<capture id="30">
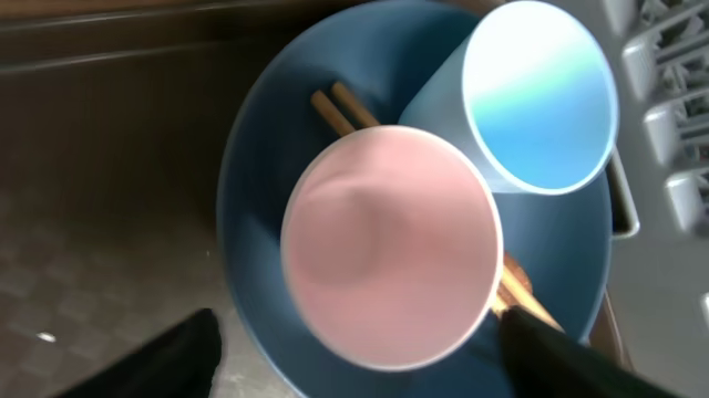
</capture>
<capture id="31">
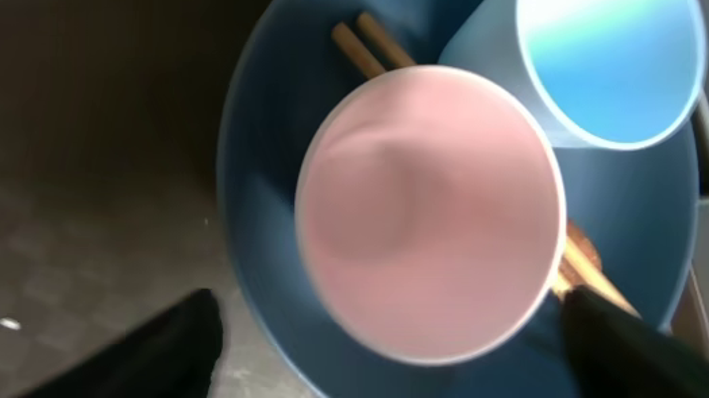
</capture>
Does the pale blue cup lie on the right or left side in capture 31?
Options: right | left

right

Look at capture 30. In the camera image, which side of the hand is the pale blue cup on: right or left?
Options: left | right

right

